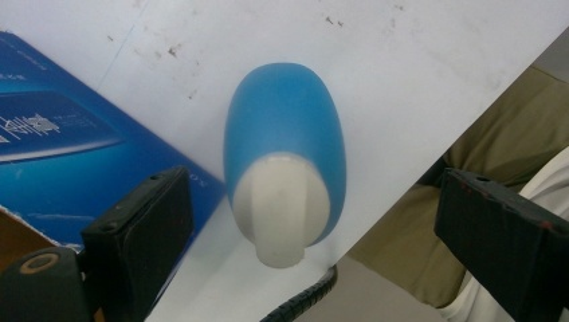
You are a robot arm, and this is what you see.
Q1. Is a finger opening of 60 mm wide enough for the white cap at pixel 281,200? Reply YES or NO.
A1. YES

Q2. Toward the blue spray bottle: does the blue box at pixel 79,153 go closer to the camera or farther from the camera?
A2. closer

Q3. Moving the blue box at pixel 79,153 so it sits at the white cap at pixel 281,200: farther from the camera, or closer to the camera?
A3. closer

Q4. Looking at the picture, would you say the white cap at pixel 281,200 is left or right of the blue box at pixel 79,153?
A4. right

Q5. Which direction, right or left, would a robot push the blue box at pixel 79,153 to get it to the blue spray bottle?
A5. right

